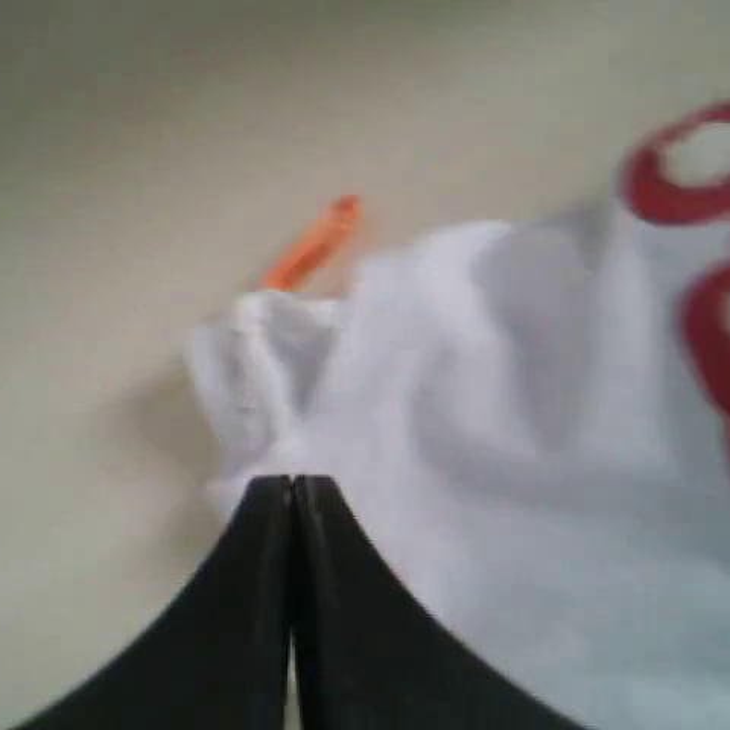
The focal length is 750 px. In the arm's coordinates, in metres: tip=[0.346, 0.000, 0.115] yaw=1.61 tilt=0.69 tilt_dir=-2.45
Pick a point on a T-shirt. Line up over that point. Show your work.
T-shirt: pixel (533, 403)
Spot straight below the gripper: (490, 493)
Error right in the picture ~ 0.015 m
Error up in the picture ~ 0.029 m
Picture right, in the arm's axes = (cos(yaw), sin(yaw)) = (cos(1.61), sin(1.61)) = (-0.039, 0.999)
Picture up, in the arm's axes = (-sin(yaw), cos(yaw)) = (-0.999, -0.039)
Move = error right * picture right + error up * picture up = 0.015 * (-0.039, 0.999) + 0.029 * (-0.999, -0.039) = (-0.030, 0.014) m
Target = tip + move = (0.346, 0.000) + (-0.030, 0.014) = (0.316, 0.014) m
Distance to move = sqrt((-0.030)**2 + 0.014**2) = 0.033 m
Lined up already (within 0.02 m)? 0.033 >= 0.02, so no
